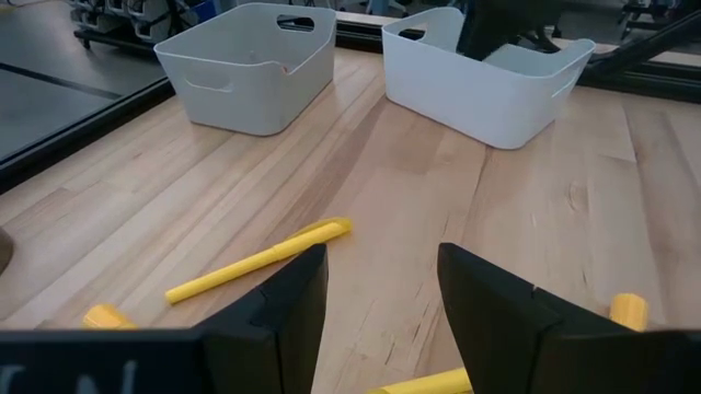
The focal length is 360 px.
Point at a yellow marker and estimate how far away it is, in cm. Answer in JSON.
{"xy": [332, 228], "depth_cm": 27.0}
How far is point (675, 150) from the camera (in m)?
0.36
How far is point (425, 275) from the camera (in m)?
0.25
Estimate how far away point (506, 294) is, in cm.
7.1
